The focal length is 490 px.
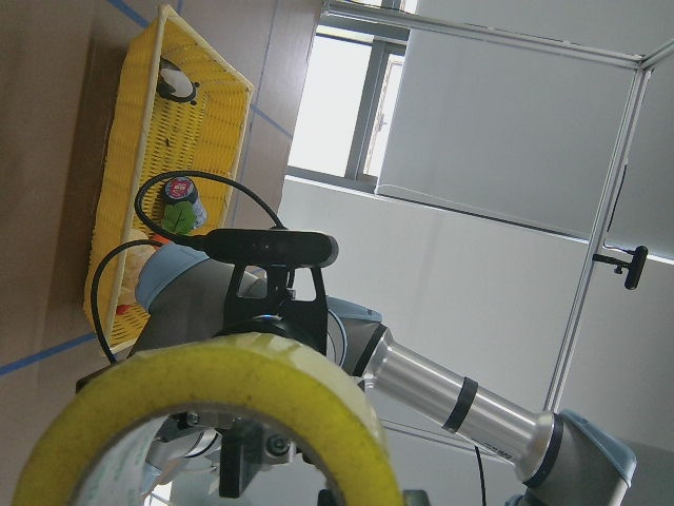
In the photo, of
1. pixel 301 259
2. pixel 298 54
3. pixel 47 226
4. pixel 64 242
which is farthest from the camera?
pixel 298 54

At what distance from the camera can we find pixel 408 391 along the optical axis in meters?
0.526

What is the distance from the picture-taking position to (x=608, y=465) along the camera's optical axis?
1.591ft

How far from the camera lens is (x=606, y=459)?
1.603ft

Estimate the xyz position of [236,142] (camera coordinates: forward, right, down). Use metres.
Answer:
(0.804, -0.165, -0.184)

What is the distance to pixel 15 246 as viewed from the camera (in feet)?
1.559

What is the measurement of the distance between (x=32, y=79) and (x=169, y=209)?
28.4cm

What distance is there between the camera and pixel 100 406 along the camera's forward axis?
12.7 cm

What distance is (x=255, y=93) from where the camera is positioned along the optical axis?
1.040 metres

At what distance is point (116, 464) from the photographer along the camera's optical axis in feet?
0.465

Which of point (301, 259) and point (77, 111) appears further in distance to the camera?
point (77, 111)

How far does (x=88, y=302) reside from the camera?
0.591 meters

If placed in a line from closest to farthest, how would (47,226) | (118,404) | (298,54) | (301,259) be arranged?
1. (118,404)
2. (301,259)
3. (47,226)
4. (298,54)

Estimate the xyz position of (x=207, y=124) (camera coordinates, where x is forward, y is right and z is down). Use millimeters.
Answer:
(787, -208, -209)

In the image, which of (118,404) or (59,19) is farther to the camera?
(59,19)

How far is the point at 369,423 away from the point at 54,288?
0.533 m

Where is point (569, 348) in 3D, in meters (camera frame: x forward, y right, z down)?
(1.354, 0.643, 0.259)

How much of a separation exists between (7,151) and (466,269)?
213.4 centimetres

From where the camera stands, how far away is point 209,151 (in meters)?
0.796

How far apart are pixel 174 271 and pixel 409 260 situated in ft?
6.755

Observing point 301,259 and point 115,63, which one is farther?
point 115,63

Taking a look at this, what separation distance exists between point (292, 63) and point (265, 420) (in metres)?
1.233

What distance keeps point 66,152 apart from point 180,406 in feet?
1.577
